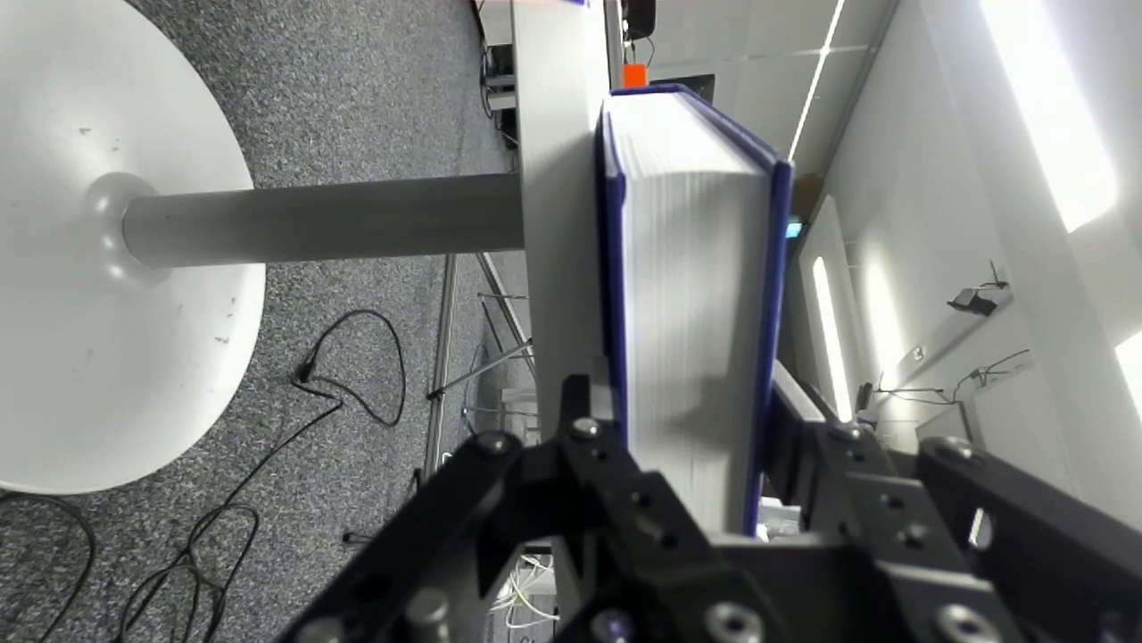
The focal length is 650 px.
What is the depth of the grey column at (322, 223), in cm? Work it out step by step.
Actual span: about 8.3 cm
Edges: (320, 185), (324, 258)
Span in pixels = sqrt((324 - 320)^2 + (258 - 185)^2) = 73 px
Depth = focal length * actual span / span in pixels = 650 * 8.3 / 73 = 73.9 cm
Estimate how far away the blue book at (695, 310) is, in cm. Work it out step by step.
Actual span: about 3.5 cm
Edges: (607, 310), (779, 310)
Span in pixels = 779 - 607 = 172 px
Depth = focal length * actual span / span in pixels = 650 * 3.5 / 172 = 13.2 cm
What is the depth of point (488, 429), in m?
2.388
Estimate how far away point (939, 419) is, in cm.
362.8
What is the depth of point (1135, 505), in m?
2.134
